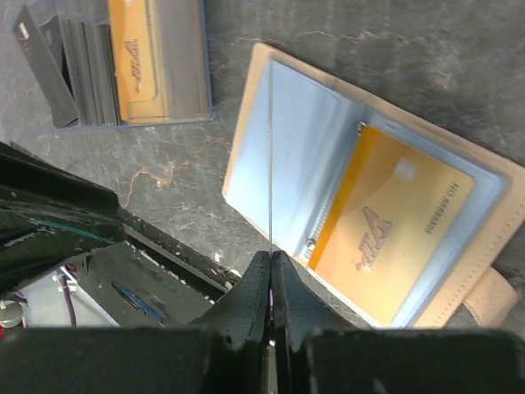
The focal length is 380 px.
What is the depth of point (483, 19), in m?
0.143
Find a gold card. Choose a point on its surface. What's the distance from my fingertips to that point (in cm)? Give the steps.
Where the fingertips would meet: at (272, 258), depth ≈ 14.9 cm
Gold card: at (403, 192), depth ≈ 17.3 cm
Ahead = object depth - fingertip depth = 17.3 - 14.9 = 2.4 cm
Right of the fingertips ≈ 5.9 cm
Down from the fingertips ≈ -2.7 cm
Total distance = √(ahead² + right² + down²) = √(2.4² + 5.9² + (-2.7)²) = 6.9 cm
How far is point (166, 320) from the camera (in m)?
0.365
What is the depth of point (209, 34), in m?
0.246
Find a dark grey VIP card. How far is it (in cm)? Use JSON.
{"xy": [30, 40], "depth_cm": 30.6}
